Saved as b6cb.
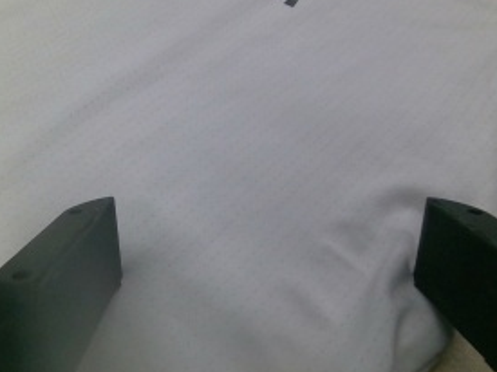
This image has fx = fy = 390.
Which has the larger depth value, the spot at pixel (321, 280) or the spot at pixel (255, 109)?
the spot at pixel (255, 109)

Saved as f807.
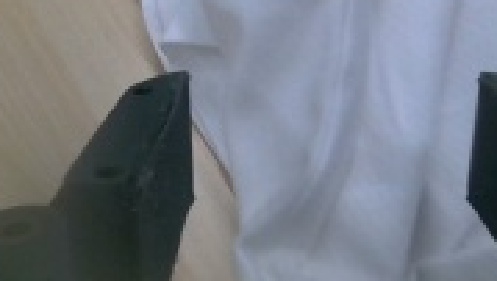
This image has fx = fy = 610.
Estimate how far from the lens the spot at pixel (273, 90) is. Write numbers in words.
thirteen centimetres

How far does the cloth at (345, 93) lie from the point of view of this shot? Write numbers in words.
twelve centimetres

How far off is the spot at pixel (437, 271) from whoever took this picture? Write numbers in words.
twelve centimetres

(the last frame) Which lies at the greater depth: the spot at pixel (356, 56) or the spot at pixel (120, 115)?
the spot at pixel (356, 56)

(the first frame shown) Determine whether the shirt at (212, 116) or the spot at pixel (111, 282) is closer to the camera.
the spot at pixel (111, 282)

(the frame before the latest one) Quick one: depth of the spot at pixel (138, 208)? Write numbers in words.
eleven centimetres

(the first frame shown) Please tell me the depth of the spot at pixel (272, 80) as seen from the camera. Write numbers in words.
fifteen centimetres

